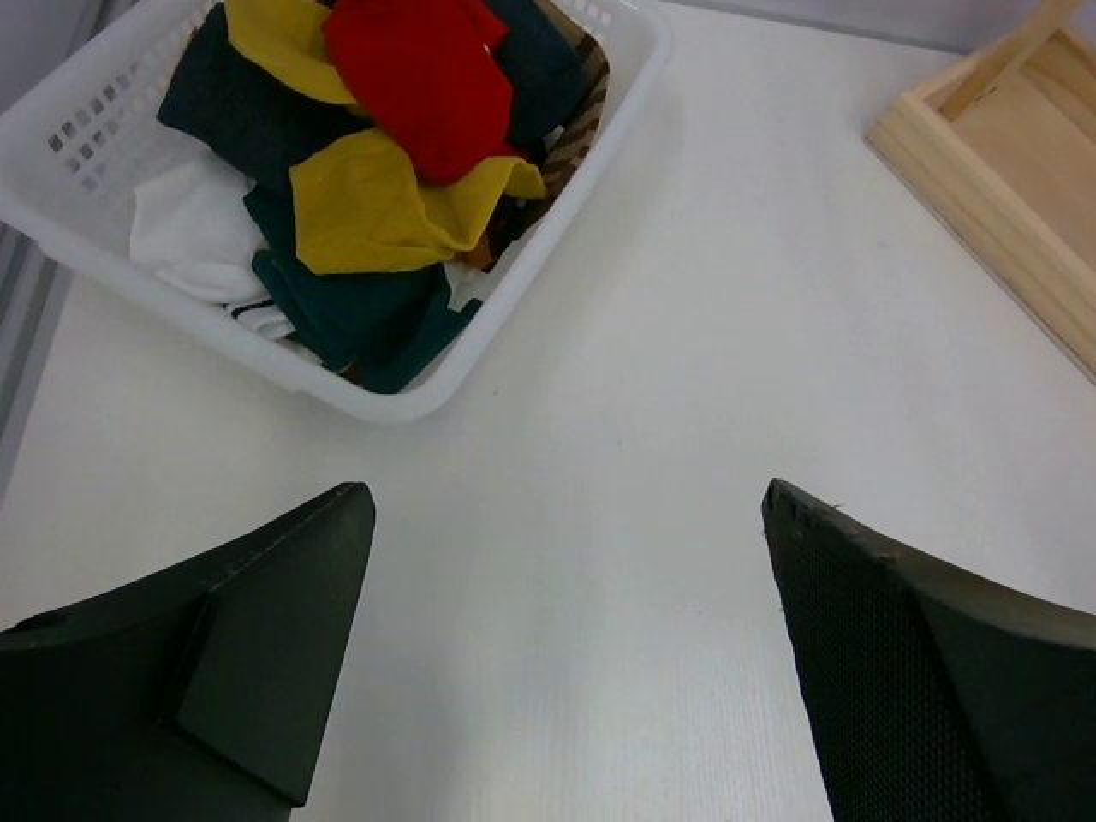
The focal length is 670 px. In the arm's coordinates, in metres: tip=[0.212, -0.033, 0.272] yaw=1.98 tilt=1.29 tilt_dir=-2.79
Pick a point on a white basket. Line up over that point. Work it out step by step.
White basket: at (81, 137)
Going straight down, the gripper lands at: (481, 624)
Gap right in the picture ≈ -0.233 m
Gap up in the picture ≈ 0.237 m
Picture right, in the arm's axes = (cos(yaw), sin(yaw)) = (cos(1.98), sin(1.98)) = (-0.398, 0.917)
Picture up, in the arm's axes = (-sin(yaw), cos(yaw)) = (-0.917, -0.398)
Move = gap right × picture right + gap up × picture up = -0.233 × (-0.398, 0.917) + 0.237 × (-0.917, -0.398) = (-0.125, -0.308) m
Target = tip + move = (0.212, -0.033) + (-0.125, -0.308) = (0.087, -0.341) m
Distance to move = √((-0.125)² + (-0.308)²) = 0.332 m
Lined up before moving (within 0.02 m)? 0.332 ≥ 0.02, so no
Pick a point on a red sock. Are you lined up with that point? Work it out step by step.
Red sock: at (413, 60)
Going straight down, the gripper lands at: (481, 624)
Gap right in the picture ≈ -0.059 m
Gap up in the picture ≈ 0.282 m
Picture right, in the arm's axes = (cos(yaw), sin(yaw)) = (cos(1.98), sin(1.98)) = (-0.398, 0.917)
Picture up, in the arm's axes = (-sin(yaw), cos(yaw)) = (-0.917, -0.398)
Move = gap right × picture right + gap up × picture up = -0.059 × (-0.398, 0.917) + 0.282 × (-0.917, -0.398) = (-0.235, -0.166) m
Target = tip + move = (0.212, -0.033) + (-0.235, -0.166) = (-0.023, -0.199) m
Distance to move = √((-0.235)² + (-0.166)²) = 0.288 m
Lined up (within 0.02 m)? 0.288 ≥ 0.02, so no
